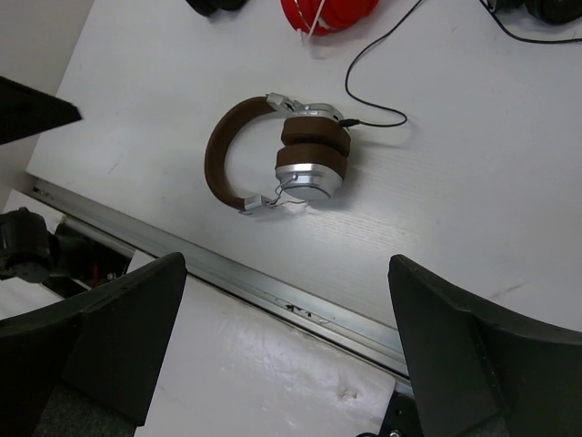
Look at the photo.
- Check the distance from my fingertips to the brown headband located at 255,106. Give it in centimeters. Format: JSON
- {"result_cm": 37.4}
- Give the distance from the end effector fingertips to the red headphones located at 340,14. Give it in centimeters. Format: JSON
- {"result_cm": 38.4}
